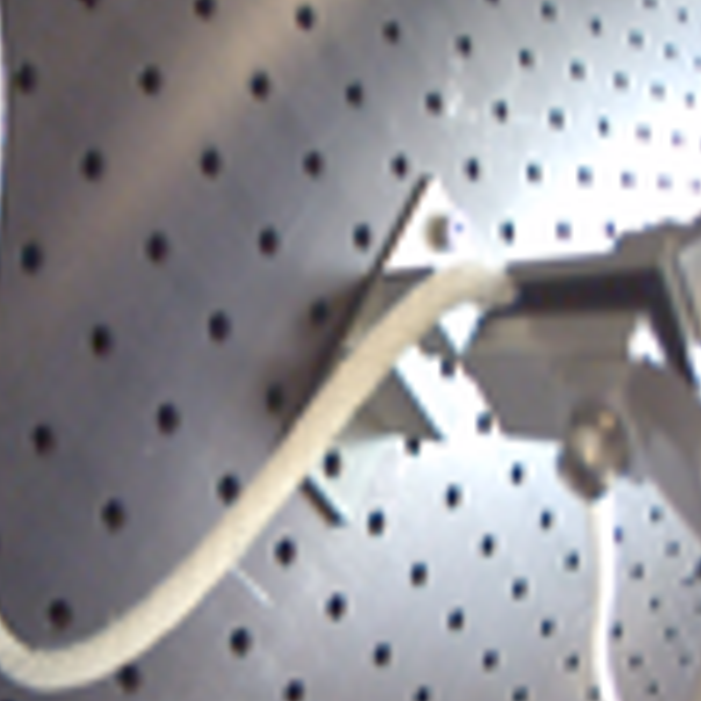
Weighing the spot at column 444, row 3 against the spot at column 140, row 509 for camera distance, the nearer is the spot at column 140, row 509.
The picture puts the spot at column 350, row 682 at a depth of 0.237m.
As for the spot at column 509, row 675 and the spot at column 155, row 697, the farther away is the spot at column 509, row 675.
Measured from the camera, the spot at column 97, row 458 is 0.187m away.
